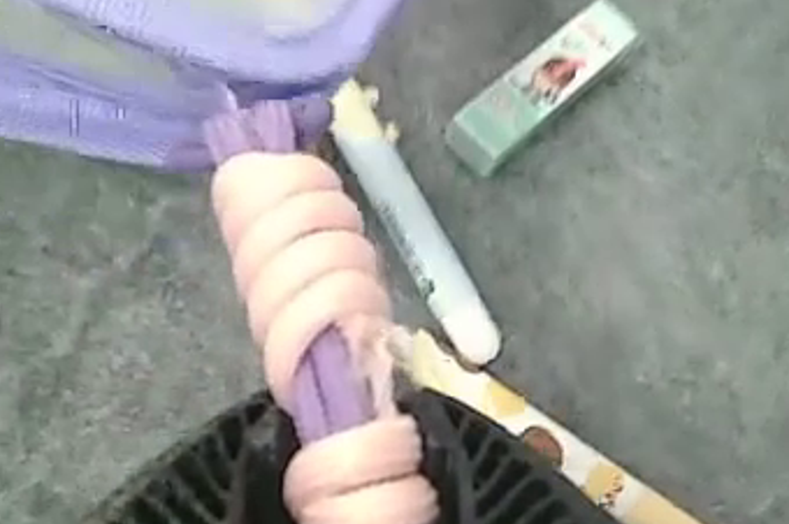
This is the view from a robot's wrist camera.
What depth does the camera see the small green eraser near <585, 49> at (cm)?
29.5 cm
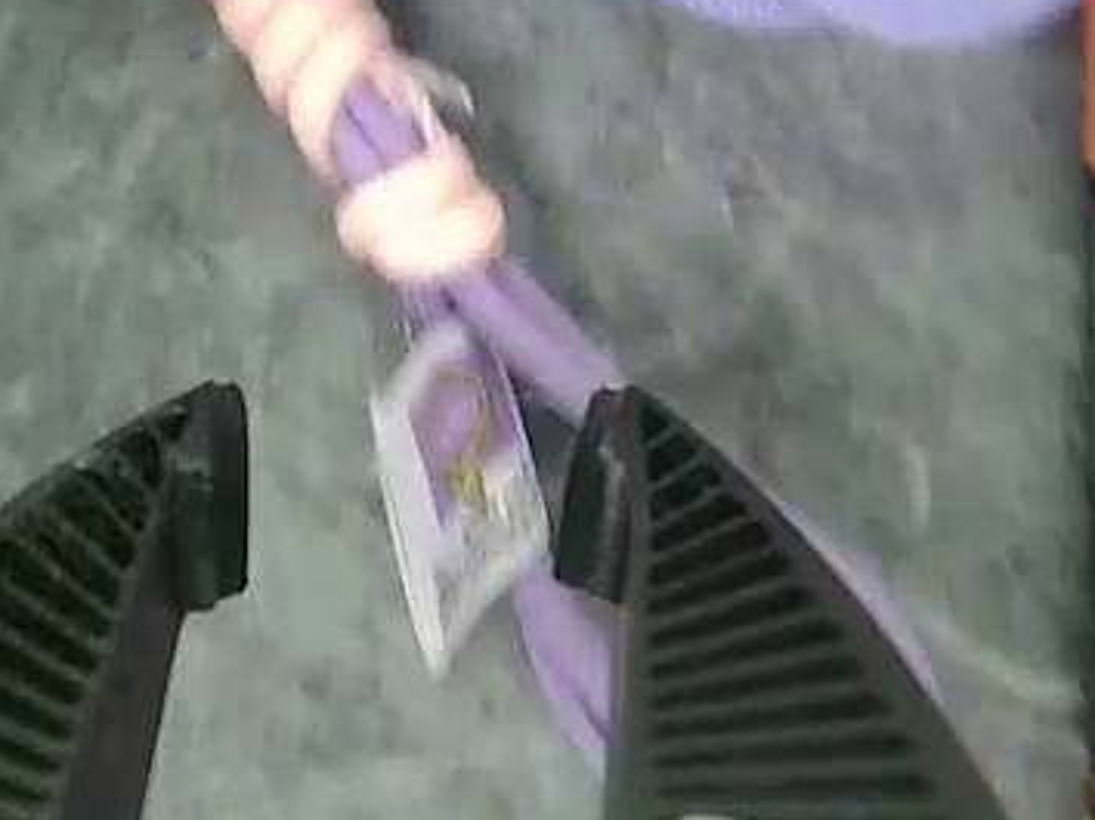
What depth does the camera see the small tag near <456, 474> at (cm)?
15.4 cm
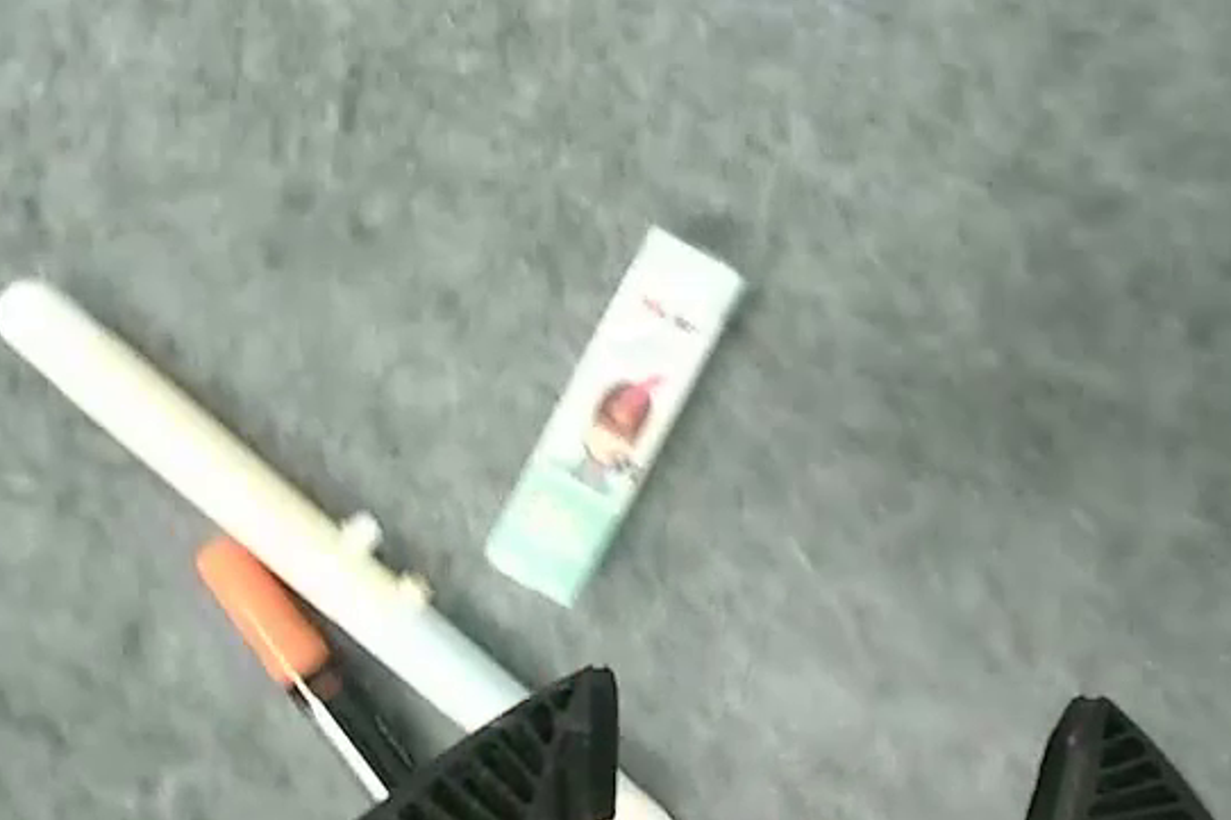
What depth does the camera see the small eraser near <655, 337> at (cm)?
17.4 cm
